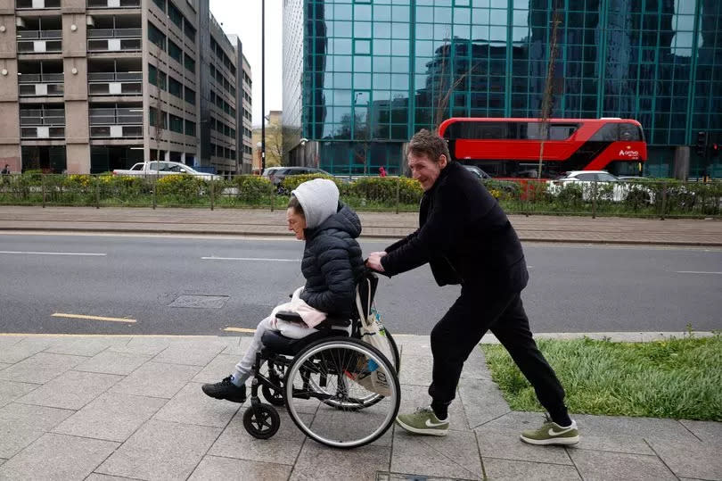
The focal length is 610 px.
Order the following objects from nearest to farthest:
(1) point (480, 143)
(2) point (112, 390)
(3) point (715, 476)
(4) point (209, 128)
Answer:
(3) point (715, 476), (2) point (112, 390), (1) point (480, 143), (4) point (209, 128)

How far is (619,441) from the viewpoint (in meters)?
3.50

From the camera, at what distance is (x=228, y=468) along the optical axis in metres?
3.12

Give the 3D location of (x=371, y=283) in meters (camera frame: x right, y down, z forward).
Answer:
(0.06, 0.24, 3.38)

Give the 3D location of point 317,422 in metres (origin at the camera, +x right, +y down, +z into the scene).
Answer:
(-0.26, 1.08, 3.62)

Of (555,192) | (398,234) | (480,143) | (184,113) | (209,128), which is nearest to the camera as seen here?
(398,234)

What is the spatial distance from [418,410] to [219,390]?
119cm

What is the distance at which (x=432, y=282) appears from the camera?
348 inches

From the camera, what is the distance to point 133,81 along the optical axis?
4550 centimetres

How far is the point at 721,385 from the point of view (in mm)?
4098

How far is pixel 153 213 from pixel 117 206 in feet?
9.13

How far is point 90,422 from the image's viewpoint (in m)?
3.62

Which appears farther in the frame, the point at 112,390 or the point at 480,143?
the point at 480,143

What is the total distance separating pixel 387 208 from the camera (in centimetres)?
2008

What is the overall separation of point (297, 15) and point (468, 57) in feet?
69.9

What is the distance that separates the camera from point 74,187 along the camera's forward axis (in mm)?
20719

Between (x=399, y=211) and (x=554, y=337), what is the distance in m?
14.6

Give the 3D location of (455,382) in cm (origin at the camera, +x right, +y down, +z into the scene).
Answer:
(53, 79, 340)

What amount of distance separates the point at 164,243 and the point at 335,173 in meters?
34.3

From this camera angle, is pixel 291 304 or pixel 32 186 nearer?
pixel 291 304

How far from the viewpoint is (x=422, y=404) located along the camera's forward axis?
403 cm

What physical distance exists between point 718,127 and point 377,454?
175ft

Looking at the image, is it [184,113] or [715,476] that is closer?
[715,476]
